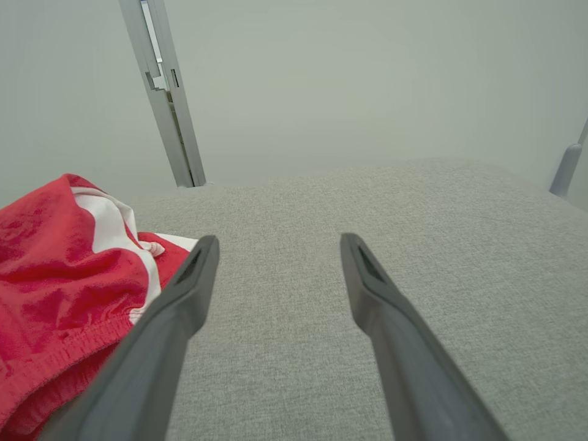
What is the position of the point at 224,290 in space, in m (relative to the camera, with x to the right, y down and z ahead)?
(-0.057, 0.057, 0.244)

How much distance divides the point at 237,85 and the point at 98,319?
0.577 meters

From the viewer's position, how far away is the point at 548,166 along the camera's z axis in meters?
0.841

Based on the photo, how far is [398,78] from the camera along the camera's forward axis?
67.0cm

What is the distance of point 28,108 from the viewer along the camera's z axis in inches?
23.36

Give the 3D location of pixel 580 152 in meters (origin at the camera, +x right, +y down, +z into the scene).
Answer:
(0.745, -0.178, 0.817)

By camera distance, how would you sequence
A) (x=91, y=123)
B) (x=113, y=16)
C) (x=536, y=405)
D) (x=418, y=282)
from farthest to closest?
(x=91, y=123) → (x=113, y=16) → (x=418, y=282) → (x=536, y=405)

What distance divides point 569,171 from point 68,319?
1.122m

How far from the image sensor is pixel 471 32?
63.8 cm

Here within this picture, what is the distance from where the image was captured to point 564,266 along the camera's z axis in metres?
0.261

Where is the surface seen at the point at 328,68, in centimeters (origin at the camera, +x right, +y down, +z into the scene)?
(7.2, -32.2, 64.0)

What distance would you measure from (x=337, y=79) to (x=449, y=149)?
34.0 cm

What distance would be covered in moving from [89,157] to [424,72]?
784 millimetres

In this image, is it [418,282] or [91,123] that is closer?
[418,282]

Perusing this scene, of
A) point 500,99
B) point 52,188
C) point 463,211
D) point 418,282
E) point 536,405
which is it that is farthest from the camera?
point 500,99

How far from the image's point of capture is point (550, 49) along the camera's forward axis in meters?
0.675

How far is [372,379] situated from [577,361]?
127mm

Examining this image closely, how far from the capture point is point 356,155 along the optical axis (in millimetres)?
755

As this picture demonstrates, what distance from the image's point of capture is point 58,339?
159 millimetres

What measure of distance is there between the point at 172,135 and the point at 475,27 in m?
0.684

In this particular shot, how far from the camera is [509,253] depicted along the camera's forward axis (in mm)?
275

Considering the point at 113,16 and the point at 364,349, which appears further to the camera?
the point at 113,16

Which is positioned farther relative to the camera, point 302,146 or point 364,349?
point 302,146
